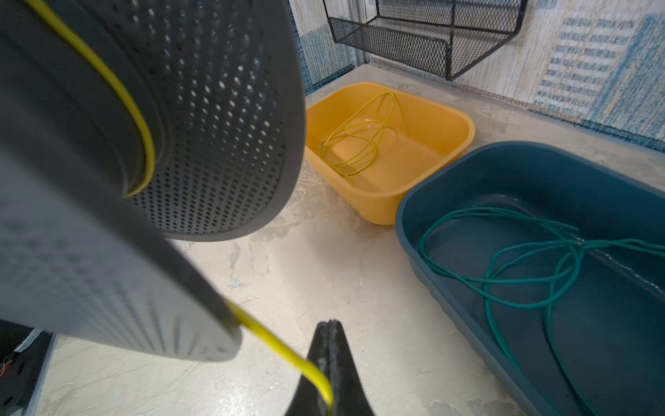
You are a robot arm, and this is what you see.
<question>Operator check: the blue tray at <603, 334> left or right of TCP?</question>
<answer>right</answer>
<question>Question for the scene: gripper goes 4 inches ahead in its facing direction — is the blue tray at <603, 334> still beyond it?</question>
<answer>No.</answer>
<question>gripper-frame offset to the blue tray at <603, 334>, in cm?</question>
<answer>right 20, then down 7, then forward 5</answer>
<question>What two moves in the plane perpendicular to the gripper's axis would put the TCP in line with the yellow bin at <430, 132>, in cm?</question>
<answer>right 14, then up 3</answer>
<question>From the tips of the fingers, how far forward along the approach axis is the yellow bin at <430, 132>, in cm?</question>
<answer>27</answer>
